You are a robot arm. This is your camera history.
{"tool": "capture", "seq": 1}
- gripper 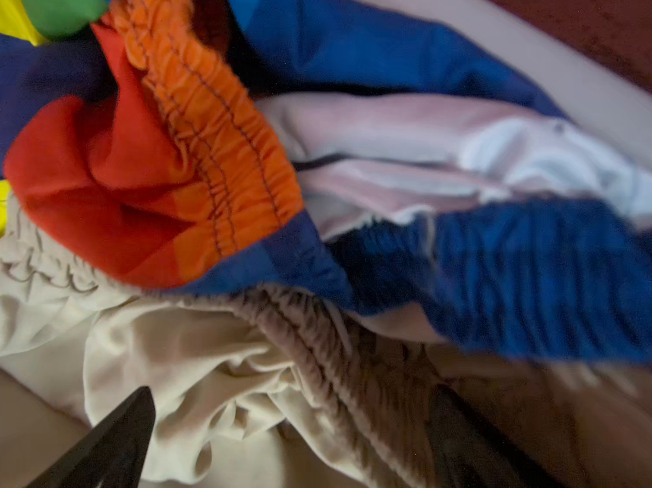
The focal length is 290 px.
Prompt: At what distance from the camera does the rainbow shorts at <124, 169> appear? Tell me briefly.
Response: 74 millimeters.

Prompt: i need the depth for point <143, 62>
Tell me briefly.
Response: Depth: 75 millimeters.

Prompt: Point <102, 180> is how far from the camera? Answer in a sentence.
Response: Its depth is about 75 millimeters.

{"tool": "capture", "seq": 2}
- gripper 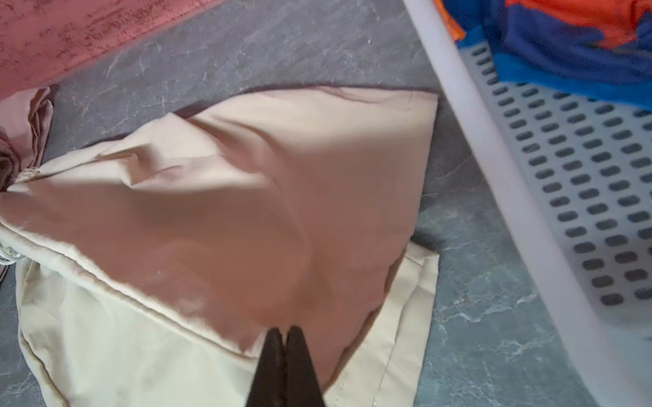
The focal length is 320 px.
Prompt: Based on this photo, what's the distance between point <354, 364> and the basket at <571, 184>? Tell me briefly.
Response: 184 millimeters

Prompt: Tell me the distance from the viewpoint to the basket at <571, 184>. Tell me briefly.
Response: Roughly 235 millimeters.

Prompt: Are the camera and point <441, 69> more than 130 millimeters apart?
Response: yes

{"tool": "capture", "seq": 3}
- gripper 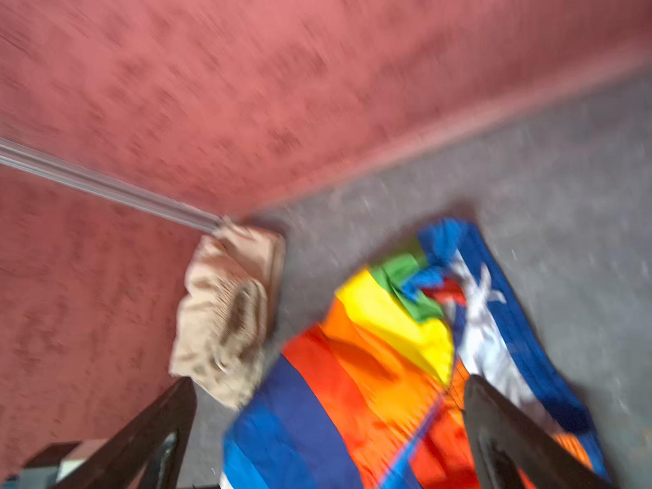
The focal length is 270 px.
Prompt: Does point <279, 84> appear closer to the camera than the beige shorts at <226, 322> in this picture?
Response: yes

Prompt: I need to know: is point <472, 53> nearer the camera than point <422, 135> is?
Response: yes

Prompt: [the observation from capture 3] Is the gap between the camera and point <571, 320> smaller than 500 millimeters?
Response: yes

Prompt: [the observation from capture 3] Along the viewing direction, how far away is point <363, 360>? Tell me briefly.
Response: Roughly 328 millimeters from the viewpoint.

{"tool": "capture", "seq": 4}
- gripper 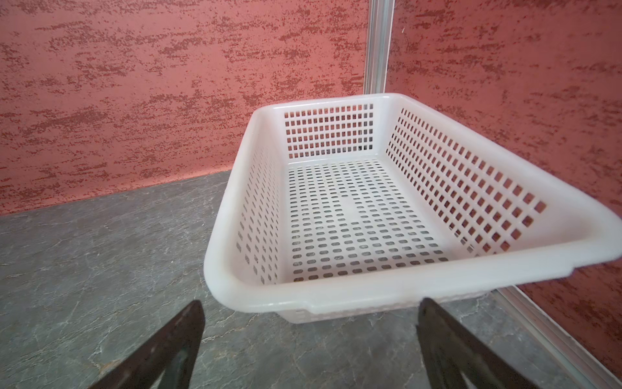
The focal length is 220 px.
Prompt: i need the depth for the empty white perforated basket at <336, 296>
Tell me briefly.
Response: About 111 millimeters from the camera.

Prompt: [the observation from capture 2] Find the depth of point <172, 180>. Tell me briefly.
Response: Looks like 285 millimeters.

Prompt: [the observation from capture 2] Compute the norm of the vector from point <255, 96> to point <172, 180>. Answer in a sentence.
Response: That's roughly 114 millimeters.

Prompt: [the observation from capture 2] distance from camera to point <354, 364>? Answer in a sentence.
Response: I'd say 253 millimeters.

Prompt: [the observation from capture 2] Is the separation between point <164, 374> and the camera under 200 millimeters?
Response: no

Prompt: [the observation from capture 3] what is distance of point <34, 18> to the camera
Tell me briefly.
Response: About 275 millimeters from the camera.

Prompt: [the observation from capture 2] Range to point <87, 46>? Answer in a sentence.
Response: The camera is 474 millimeters from point <87, 46>.

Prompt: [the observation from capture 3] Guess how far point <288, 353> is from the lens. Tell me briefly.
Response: 413 millimeters or so.

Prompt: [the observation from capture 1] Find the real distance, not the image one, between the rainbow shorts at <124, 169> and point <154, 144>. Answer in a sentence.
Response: It comes to 11 millimeters.

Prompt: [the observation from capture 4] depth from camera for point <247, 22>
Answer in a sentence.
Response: That's 354 millimeters.

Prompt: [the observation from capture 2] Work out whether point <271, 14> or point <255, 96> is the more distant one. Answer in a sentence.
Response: Point <271, 14> lies farther out.

